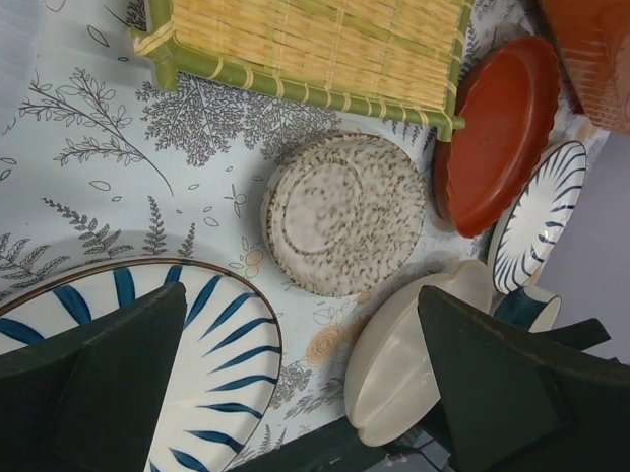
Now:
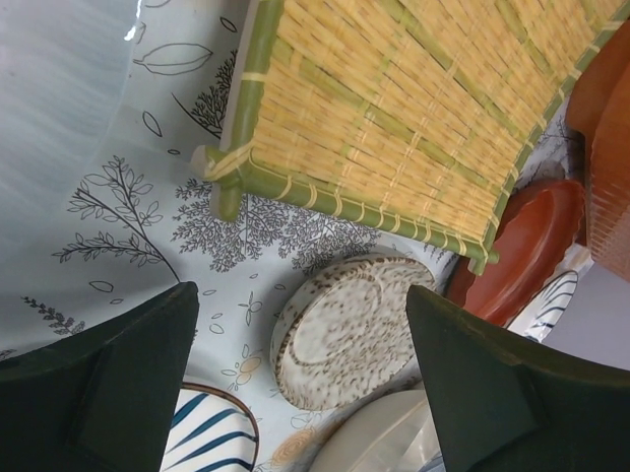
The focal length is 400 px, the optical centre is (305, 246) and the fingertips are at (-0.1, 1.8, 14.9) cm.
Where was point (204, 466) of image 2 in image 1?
[239, 354]
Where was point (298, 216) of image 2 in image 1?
[252, 108]
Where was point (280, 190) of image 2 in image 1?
[213, 68]
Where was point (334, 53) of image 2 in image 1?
out of view
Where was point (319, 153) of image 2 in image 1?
[245, 38]
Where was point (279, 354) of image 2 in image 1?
[275, 241]
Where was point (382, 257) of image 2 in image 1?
[342, 134]
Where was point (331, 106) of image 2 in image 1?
out of view
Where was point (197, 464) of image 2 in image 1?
[231, 352]
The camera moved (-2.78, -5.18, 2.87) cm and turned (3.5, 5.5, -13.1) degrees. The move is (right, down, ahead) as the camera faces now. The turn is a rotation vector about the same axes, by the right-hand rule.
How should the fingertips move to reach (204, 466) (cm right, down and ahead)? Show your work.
Match in image 1: (239, 354)
Lens distortion: small
Corrected for the turn = (239, 354) rotated by (-3.5, -5.5, 13.1) degrees = (171, 360)
Parallax in y = 360 - 466 = -106 px
Pixels from centre = 360 - 246 = 114 px
Depth = (focal length * move down - pixels from centre * move ahead) / parallax = (400 * (-5.18) - 114 * 2.87) / (-106) = (-2072 - 327.18) / (-106) = -2399.18 / (-106) = 22.6 cm
Right of the camera ≈ -5.7 cm
Down from the camera ≈ 12.6 cm
From the fingertips = (right, down, depth) - fingertips = (-5.7, 12.6, 22.6) - (-0.1, 1.8, 14.9) = (-5.6, 10.8, 7.7) cm
Between the fingers? no
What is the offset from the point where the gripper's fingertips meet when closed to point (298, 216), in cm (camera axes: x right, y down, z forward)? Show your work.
Match in image 1: (252, 108)
Lens distortion: small
Corrected for the turn = (252, 108) rotated by (-3.5, -5.5, 13.1) degrees = (244, 120)
Parallax in y = 120 - 216 = -96 px
Pixels from centre = 120 - 246 = -126 px
Depth = (focal length * move down - pixels from centre * move ahead) / parallax = (400 * (-5.18) - (-126) * 2.87) / (-96) = (-2072 - (-361.62)) / (-96) = -1710.38 / (-96) = 17.8 cm
Right of the camera = (x - centre x) * depth / focal length = (298 - 305) * 17.8 / 400 = -0.3 cm
Down from the camera = (y - centre y) * depth / focal length = (216 - 246) * 17.8 / 400 = -1.3 cm
From the fingertips = (right, down, depth) - fingertips = (-0.3, -1.3, 17.8) - (-0.1, 1.8, 14.9) = (-0.2, -3.1, 2.9) cm
Between the fingers? no
